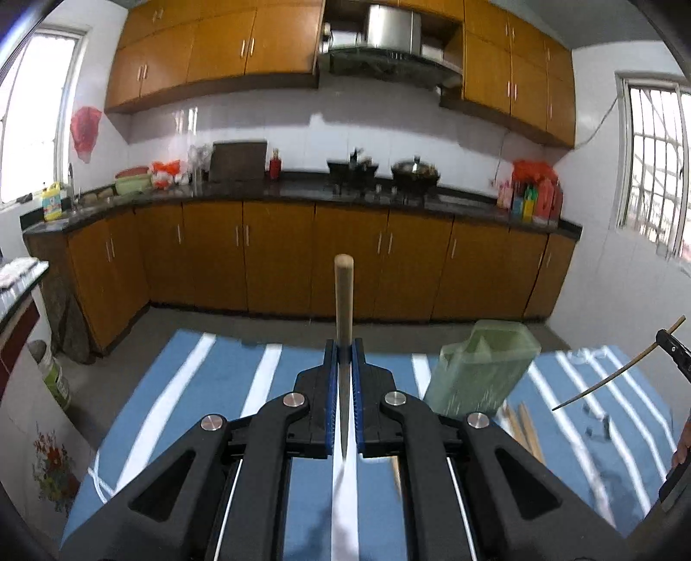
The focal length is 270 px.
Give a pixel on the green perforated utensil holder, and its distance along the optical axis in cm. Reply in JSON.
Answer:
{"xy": [480, 371], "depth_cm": 27.8}

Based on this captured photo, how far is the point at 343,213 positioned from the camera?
1.33 metres

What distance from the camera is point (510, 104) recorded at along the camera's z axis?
4.042ft

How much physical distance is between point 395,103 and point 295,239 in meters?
1.22

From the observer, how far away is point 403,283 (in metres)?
1.53

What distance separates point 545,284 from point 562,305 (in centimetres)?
29.5

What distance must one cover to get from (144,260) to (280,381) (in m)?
1.55

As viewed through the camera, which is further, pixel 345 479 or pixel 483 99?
pixel 483 99

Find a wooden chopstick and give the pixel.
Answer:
(343,298)

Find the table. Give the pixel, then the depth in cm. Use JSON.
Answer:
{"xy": [207, 389], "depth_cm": 34.6}

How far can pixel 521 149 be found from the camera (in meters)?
1.69

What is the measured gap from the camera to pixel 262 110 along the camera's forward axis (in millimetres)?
1537

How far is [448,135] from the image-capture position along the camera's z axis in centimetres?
166.5

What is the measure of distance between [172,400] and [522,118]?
2.18 meters

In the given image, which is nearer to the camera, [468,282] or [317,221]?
[317,221]

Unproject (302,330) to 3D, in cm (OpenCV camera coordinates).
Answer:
(-24.6, 29.4, 153.3)

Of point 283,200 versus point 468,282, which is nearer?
point 283,200

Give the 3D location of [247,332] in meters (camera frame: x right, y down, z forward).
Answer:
(-0.564, 0.301, 1.458)

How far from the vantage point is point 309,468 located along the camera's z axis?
26.2cm

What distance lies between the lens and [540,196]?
5.042ft
